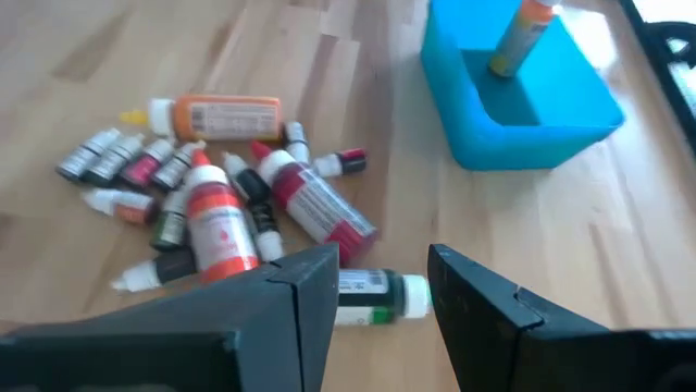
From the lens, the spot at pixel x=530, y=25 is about 33.5 cm away.
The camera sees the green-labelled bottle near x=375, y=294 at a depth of 21.2 cm.
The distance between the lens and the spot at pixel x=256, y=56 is 35.1 cm.
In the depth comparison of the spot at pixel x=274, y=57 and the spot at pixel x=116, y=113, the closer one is the spot at pixel x=116, y=113.
